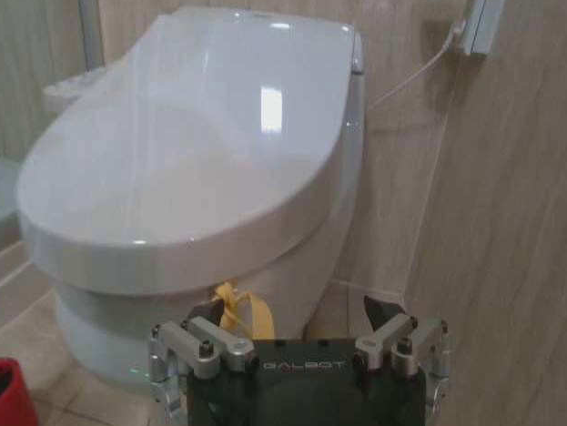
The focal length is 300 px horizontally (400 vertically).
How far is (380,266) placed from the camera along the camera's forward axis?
0.85 m

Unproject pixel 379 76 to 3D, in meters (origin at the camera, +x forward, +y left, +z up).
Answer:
(0.729, -0.238, 0.257)

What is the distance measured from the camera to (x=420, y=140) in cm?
74.7

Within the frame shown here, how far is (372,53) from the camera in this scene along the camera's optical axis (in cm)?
71.9

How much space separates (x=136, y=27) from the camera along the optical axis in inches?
31.81

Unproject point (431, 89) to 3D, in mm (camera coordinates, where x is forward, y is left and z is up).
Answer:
(712, -363, 227)

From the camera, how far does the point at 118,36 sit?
83.1 centimetres

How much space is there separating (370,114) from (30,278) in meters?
0.90

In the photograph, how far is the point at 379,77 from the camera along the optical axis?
731 millimetres

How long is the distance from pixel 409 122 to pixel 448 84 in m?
0.11

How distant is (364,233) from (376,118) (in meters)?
0.24

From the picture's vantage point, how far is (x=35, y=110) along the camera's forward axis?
0.81m

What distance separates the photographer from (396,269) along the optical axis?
84.8cm

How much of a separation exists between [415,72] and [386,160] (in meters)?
0.17

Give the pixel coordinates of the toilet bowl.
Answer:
(116,327)
